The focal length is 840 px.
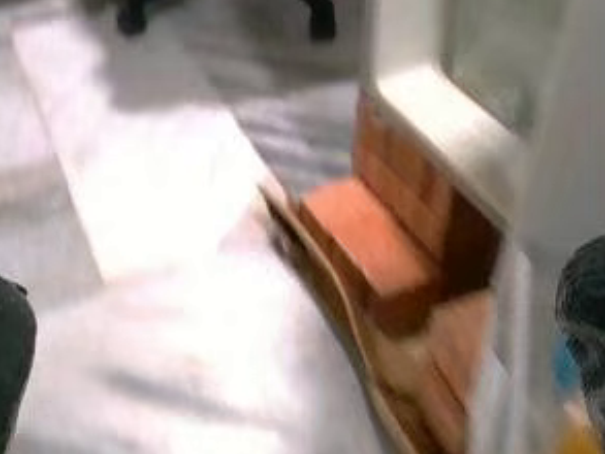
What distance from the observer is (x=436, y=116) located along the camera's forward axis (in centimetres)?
96.4

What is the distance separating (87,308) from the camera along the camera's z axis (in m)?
1.08

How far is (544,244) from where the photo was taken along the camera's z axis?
58.1 cm

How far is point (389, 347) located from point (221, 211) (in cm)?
33.6

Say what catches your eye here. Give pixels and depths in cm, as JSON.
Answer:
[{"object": "marble floor", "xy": [104, 376], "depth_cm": 100.8}]

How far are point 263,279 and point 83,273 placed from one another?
9.72 inches

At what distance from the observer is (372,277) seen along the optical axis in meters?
1.03

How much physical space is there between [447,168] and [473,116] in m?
0.08

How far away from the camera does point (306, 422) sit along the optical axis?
3.171 ft

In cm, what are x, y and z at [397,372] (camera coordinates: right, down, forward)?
(10.8, 17.1, 98.9)

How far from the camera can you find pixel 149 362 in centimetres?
102.3

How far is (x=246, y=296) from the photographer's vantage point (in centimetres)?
109.8

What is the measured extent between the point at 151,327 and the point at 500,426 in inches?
23.20

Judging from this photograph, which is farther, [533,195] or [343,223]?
[343,223]

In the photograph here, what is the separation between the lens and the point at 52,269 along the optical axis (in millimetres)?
1134

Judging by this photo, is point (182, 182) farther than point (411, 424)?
Yes

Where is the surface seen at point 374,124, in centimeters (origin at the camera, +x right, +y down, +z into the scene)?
(8.8, -12.9, 106.9)
